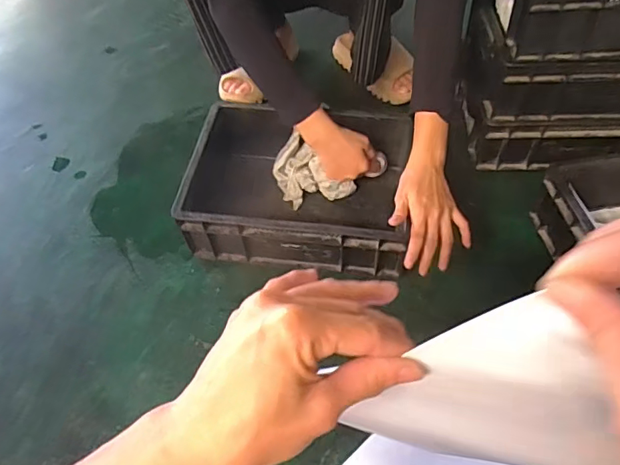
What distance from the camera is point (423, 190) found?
662 millimetres

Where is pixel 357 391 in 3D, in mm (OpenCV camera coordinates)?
(22, 74, 229)

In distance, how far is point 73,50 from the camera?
1.253 m

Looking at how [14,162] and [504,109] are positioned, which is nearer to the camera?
[504,109]

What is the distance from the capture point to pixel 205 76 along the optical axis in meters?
1.119

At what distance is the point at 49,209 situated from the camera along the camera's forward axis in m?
0.874

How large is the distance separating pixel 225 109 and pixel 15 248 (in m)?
0.409

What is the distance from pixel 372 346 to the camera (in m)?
0.230

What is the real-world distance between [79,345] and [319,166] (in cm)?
46.0

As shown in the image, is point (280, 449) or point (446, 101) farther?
point (446, 101)

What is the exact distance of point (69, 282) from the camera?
762 millimetres

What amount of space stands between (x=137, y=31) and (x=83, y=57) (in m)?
0.152

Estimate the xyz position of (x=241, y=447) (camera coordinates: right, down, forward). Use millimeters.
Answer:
(-28, 88, 204)

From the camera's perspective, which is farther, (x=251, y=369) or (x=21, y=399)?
(x=21, y=399)

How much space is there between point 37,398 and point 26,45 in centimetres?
102.0

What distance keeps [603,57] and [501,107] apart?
0.161 m

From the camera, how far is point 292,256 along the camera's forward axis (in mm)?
751

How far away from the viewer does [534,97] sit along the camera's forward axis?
2.469 ft

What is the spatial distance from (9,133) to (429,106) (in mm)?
839

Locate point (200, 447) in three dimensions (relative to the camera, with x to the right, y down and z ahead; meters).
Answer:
(-0.045, 0.088, 0.204)

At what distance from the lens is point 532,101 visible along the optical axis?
757mm

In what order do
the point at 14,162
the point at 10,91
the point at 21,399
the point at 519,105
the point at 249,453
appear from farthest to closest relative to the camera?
the point at 10,91 > the point at 14,162 > the point at 519,105 > the point at 21,399 > the point at 249,453

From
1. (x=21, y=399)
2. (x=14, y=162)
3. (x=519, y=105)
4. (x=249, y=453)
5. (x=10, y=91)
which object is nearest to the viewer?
(x=249, y=453)
